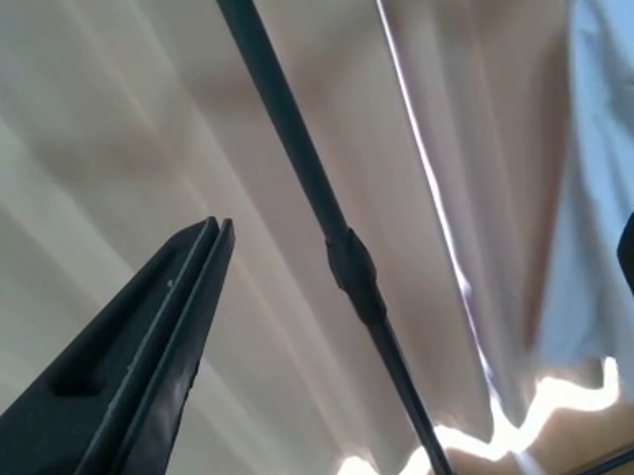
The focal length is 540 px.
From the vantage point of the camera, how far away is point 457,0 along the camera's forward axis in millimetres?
568

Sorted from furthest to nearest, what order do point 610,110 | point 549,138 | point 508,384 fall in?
point 508,384
point 549,138
point 610,110

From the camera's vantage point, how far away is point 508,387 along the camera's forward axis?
0.985 meters

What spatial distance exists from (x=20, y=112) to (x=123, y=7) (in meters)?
0.156

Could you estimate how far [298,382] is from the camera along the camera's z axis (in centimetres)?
91.1

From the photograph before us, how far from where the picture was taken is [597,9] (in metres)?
0.454

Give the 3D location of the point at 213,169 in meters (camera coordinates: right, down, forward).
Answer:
(-0.115, -0.076, 0.620)

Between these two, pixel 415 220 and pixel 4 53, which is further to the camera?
pixel 415 220

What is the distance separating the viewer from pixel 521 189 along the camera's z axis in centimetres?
72.4

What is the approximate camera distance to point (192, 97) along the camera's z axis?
567mm

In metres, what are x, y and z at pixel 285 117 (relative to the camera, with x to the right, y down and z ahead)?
(-0.019, -0.074, 0.336)

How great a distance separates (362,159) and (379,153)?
0.024 metres

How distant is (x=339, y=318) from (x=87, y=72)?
1.481 feet

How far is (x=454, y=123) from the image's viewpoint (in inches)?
24.80

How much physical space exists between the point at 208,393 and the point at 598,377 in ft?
2.523

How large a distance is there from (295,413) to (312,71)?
613mm

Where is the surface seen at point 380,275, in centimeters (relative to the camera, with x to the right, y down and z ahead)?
(9.6, 5.9, 81.3)

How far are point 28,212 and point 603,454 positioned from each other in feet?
3.470

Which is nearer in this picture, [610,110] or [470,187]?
[610,110]

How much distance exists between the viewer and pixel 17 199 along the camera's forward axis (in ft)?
2.106

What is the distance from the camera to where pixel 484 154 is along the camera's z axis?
0.679m

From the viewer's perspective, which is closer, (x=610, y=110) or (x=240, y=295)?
(x=610, y=110)

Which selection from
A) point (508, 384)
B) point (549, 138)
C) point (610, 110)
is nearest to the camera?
point (610, 110)
